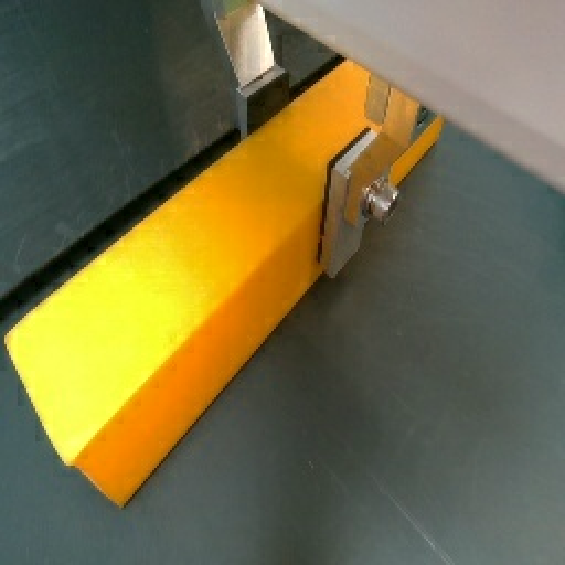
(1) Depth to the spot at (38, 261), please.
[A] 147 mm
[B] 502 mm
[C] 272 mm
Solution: [A]
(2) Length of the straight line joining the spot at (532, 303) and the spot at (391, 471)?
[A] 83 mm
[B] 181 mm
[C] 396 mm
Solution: [A]
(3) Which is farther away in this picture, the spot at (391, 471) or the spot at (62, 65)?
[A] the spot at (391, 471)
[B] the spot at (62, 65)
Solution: [B]
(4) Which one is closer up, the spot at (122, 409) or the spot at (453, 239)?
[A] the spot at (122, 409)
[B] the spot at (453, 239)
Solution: [A]
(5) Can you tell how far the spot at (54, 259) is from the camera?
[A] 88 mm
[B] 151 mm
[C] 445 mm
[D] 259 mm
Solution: [B]
